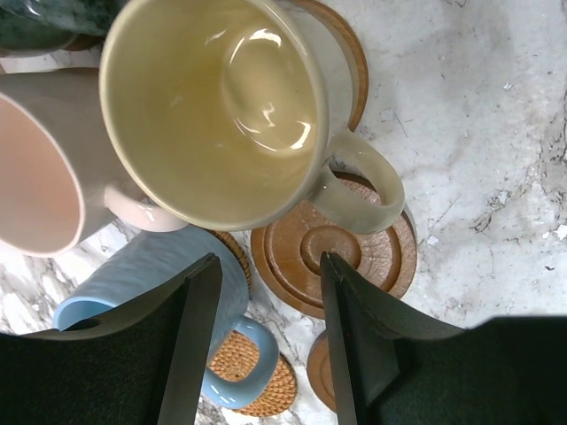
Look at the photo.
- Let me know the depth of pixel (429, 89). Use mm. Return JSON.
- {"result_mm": 181}
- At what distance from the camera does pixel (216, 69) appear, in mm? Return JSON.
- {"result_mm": 183}
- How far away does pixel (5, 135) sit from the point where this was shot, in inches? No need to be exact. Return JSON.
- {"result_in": 7}
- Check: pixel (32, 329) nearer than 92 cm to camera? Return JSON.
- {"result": true}
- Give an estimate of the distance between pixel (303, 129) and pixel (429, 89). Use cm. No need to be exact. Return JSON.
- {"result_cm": 7}
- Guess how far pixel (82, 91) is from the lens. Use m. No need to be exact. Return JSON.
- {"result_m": 0.17}
